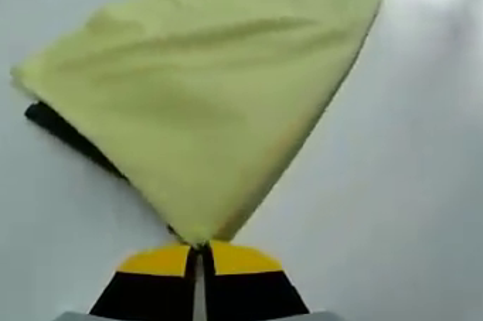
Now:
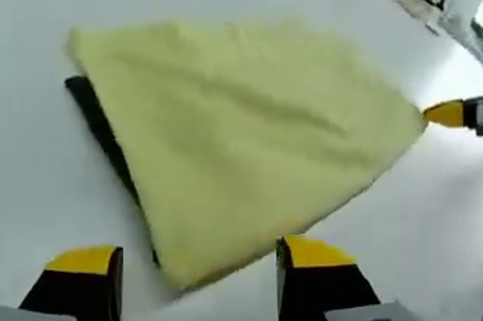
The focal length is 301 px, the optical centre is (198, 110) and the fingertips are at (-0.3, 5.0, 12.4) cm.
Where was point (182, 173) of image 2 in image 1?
[161, 135]
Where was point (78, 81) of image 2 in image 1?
[35, 107]
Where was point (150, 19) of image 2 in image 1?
[81, 20]
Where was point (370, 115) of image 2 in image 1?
out of view
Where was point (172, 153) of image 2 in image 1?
[144, 122]
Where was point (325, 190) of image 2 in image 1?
[314, 79]
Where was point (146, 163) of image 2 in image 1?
[123, 143]
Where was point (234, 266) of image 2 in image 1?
[253, 202]
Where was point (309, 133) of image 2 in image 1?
[274, 38]
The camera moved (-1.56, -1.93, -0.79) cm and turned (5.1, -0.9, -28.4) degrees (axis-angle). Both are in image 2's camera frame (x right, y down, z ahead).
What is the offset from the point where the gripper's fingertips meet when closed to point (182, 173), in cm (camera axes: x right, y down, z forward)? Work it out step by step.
In image 1: (161, 135)
Lens distortion: small
Without the rotation = (161, 135) rotated by (-5.1, 0.9, 28.4) degrees = (151, 141)
Parallax in y = 141 - 173 = -32 px
Pixels from centre = 141 - 110 = 31 px
Depth = (focal length * move down - pixels from centre * move ahead) / parallax = (301 * (-1.93) - 31 * (-0.79)) / (-32) = (-580.93 - (-24.49)) / (-32) = -556.44 / (-32) = 17.4 cm
Right of the camera = (x - centre x) * depth / focal length = (182 - 198) * 17.4 / 301 = -0.9 cm
Down from the camera = (y - centre y) * depth / focal length = (173 - 110) * 17.4 / 301 = 3.6 cm
Offset = (right, down, depth) - fingertips = (-0.9, 3.6, 17.4) - (-0.3, 5.0, 12.4) = (-0.6, -1.4, 5.0) cm
Between the fingers? no
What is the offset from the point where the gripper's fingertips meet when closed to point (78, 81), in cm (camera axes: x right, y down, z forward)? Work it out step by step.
In image 1: (35, 107)
Lens distortion: too large to triangulate
Depth by eye ~ 21.1 cm
Right of the camera ~ -8.9 cm
Down from the camera ~ -2.2 cm
Offset = (right, down, depth) - fingertips = (-8.9, -2.2, 21.1) - (-0.3, 5.0, 12.4) = (-8.6, -7.2, 8.7) cm
Between the fingers? no
